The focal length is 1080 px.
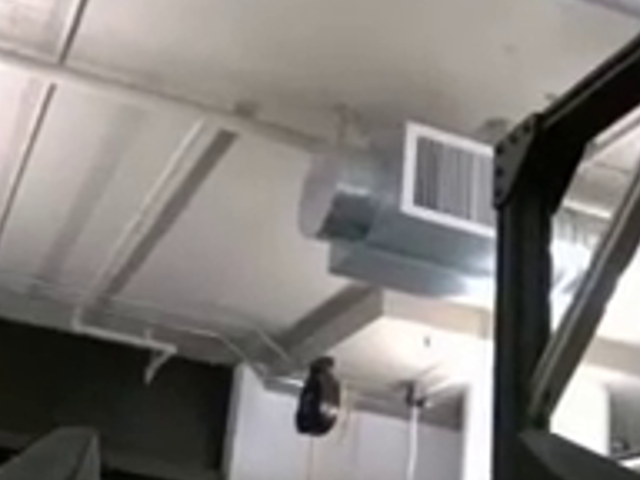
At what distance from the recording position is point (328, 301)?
180.97 inches

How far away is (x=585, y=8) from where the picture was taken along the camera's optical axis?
281.6 cm

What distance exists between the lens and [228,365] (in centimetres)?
524.1

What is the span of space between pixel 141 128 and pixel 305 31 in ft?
2.60

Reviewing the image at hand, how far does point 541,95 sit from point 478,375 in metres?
2.11

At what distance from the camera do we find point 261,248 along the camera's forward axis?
13.852 ft

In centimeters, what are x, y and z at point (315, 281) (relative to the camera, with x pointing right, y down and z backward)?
(-3.1, 17.3, -442.0)

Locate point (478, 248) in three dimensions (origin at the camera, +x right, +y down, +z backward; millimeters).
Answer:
(459, 29, -3267)

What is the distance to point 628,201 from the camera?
77.7 centimetres

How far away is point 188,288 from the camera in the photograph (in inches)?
181.86

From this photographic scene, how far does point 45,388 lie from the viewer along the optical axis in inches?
200.03

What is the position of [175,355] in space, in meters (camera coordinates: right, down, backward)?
(-0.698, 0.550, -5.097)

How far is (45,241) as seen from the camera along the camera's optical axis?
14.355 feet

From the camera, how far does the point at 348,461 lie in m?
5.17
